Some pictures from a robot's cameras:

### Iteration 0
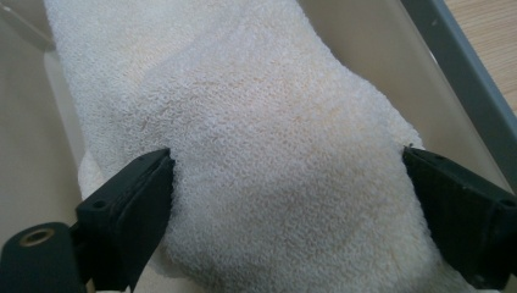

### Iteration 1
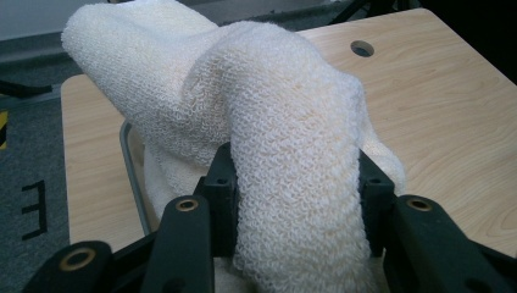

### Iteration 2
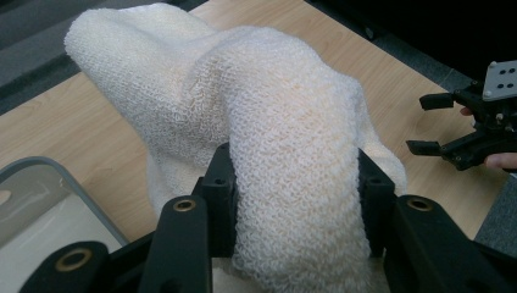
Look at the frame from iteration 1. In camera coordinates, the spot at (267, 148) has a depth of 82 millimeters.
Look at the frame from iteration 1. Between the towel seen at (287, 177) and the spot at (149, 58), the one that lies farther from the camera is the spot at (149, 58).
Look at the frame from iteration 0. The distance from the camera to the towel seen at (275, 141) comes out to 83 millimeters.
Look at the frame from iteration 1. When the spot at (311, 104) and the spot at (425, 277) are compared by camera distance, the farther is the spot at (311, 104).
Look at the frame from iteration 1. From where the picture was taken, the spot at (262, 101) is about 84 millimeters away.
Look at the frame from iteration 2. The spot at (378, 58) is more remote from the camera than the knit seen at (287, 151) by 405 millimeters.
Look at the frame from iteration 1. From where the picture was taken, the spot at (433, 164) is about 408 millimeters away.
